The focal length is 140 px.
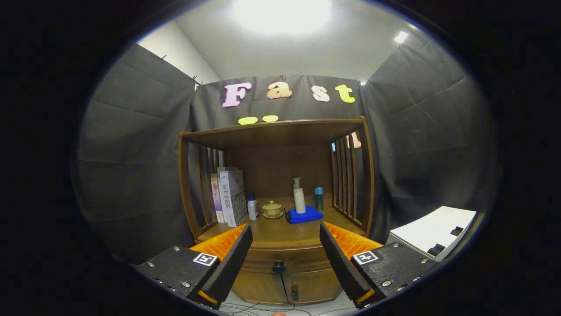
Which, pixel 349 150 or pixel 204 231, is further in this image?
pixel 349 150

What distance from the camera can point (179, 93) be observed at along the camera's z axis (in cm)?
97.2

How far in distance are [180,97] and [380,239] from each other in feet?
7.57

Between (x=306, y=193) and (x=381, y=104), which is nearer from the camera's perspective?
(x=306, y=193)

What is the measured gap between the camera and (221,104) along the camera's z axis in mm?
1280

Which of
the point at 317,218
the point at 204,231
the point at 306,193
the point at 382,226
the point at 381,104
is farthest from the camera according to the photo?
the point at 381,104

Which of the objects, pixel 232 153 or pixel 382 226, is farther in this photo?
pixel 382 226

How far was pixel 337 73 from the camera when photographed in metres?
1.90

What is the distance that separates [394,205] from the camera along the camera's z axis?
76.7cm

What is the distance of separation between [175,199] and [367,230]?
997 millimetres

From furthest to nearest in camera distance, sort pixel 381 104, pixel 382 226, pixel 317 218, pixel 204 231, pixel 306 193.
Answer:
pixel 381 104
pixel 382 226
pixel 306 193
pixel 317 218
pixel 204 231

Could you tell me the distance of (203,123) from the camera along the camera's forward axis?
1161mm

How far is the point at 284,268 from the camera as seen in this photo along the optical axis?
0.964 feet

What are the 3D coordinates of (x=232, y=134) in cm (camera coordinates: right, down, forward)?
(-14.2, -9.1, 36.4)

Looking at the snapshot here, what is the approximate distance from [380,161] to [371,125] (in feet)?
1.33

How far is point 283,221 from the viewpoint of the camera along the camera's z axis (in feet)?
1.62

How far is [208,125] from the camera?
1.20 meters

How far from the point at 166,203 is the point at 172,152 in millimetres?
414

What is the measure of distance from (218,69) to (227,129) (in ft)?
9.28

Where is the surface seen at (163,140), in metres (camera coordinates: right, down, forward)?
(-0.844, -0.185, 0.721)

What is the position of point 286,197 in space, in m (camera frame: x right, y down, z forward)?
(0.007, 0.186, 0.670)

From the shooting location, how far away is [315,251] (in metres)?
0.28

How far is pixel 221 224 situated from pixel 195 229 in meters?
0.13
